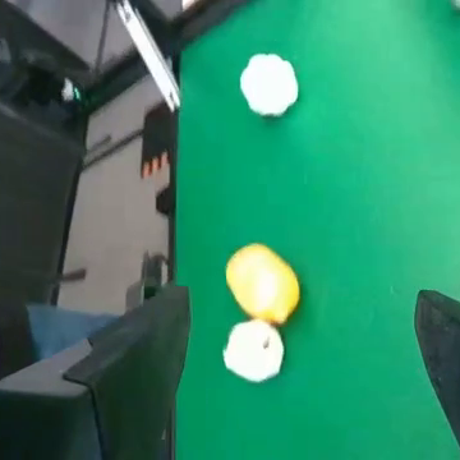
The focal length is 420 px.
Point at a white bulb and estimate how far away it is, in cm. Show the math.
Pixel: (254, 352)
Opposite edges: (245, 379), (265, 322)
Size in pixels = √((265 − 245)² + (379 − 322)²) = 60 px
Physical size ≈ 4.7 cm
Depth = focal length × physical size ÷ size in pixels = 420 × 4.7 ÷ 60 = 32.9 cm
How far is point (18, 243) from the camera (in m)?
2.09
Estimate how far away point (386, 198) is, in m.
0.35
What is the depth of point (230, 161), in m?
0.48
